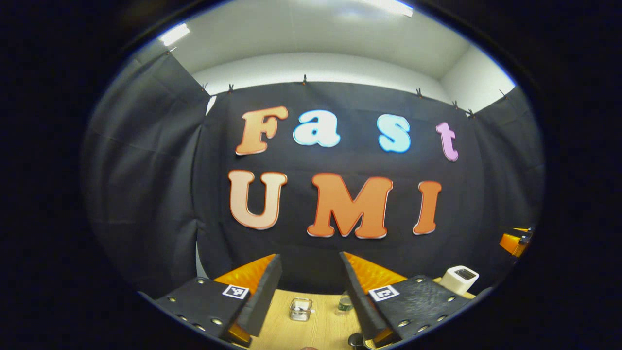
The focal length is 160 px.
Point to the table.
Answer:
(301, 328)

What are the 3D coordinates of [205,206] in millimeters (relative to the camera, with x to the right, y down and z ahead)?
(-517, 165, 627)

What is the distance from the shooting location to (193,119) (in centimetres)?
65.3

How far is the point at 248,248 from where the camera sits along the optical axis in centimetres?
56.6

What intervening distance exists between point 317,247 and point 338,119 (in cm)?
60.5

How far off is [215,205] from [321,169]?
0.540 metres

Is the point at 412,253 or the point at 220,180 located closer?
the point at 412,253

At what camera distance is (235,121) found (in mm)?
709

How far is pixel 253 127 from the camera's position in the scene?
685 mm

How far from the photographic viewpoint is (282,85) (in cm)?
72.3

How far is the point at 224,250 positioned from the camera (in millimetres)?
581

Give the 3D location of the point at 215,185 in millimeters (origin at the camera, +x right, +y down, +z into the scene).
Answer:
(-468, 46, 666)

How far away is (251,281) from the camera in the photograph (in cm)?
9.2

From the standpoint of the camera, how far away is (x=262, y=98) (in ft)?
2.386

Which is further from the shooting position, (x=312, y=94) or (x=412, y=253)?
(x=312, y=94)

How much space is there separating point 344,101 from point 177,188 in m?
0.953

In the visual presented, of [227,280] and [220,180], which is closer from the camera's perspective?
[227,280]

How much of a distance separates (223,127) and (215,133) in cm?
5.8
